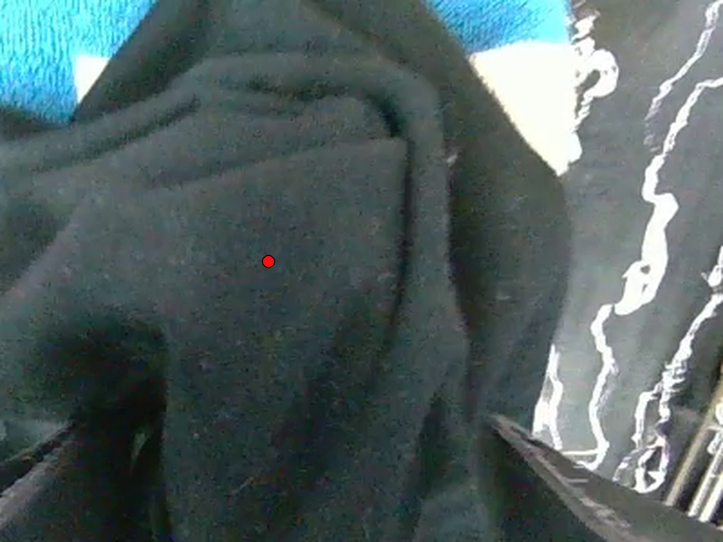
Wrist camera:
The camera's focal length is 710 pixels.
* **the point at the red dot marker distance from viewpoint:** 9.5 cm
